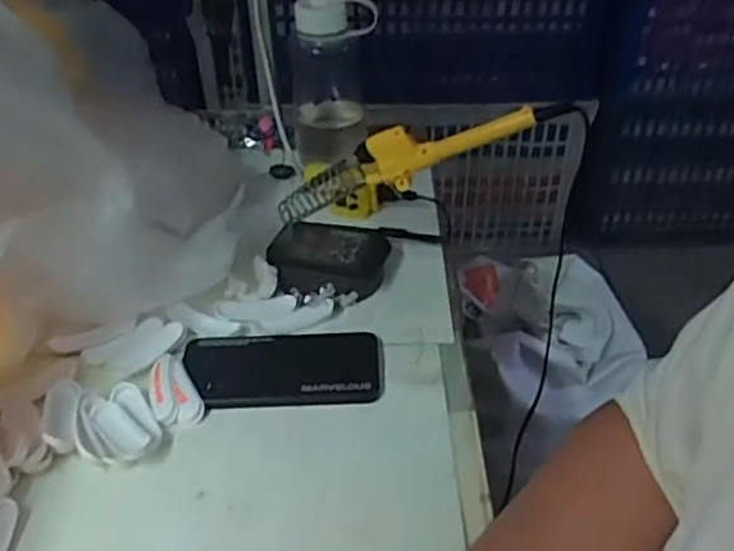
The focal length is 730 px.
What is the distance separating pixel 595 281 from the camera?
1.024 m

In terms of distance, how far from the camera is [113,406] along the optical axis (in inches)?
22.30

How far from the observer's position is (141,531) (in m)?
0.485

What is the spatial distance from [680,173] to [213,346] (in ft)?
4.576

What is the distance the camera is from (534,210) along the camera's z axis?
1694mm

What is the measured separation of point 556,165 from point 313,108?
937 millimetres

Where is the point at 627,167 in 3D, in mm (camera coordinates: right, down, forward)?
(595, -248, 1652)

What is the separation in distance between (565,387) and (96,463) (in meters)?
0.605

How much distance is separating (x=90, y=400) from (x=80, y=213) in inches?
5.57

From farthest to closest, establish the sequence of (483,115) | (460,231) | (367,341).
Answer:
(460,231) > (483,115) > (367,341)

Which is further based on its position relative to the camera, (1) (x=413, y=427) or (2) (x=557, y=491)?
(1) (x=413, y=427)

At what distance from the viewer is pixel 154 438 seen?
1.751ft

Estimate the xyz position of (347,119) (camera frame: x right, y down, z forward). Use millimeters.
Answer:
(-21, -174, 823)

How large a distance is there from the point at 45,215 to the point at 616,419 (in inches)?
16.18

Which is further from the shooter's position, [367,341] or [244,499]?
[367,341]

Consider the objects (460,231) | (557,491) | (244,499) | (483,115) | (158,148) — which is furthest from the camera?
(460,231)

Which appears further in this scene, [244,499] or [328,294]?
[328,294]

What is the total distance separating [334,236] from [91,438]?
0.900 feet

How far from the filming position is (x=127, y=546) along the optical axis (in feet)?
1.560

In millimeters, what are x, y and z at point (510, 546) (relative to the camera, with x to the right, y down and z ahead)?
(71, 133, 358)

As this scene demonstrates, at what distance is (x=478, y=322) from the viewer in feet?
3.407

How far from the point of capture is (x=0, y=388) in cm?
57.9

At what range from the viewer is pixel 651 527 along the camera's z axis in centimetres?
35.3
